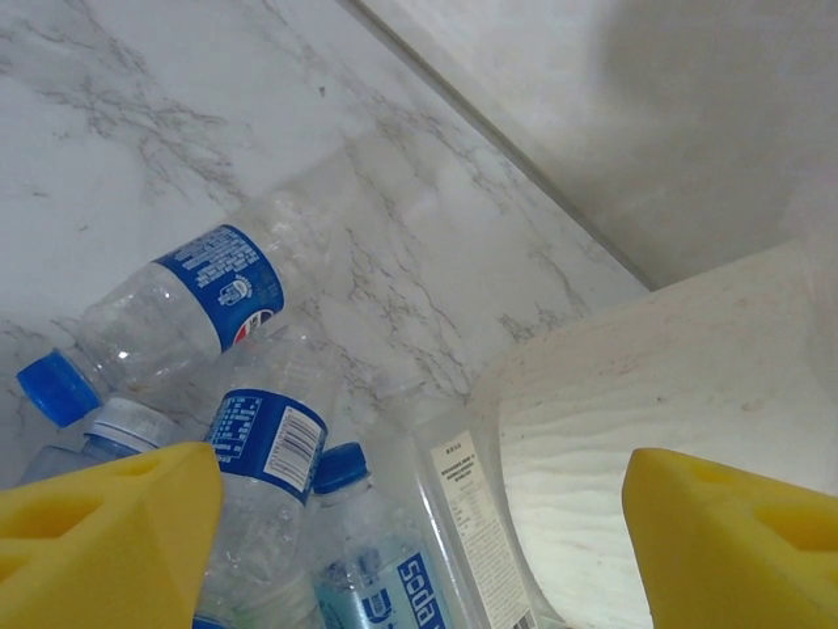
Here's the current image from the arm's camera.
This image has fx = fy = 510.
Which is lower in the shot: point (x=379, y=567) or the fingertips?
point (x=379, y=567)

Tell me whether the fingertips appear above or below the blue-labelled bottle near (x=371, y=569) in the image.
above

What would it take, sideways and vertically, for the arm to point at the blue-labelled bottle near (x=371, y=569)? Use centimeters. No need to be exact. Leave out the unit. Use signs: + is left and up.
(3, -17)

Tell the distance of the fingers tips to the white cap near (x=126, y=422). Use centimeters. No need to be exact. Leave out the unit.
18

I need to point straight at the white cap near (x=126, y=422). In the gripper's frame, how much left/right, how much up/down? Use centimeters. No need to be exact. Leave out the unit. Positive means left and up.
(13, -8)

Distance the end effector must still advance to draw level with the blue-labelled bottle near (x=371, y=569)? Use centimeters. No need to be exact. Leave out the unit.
9

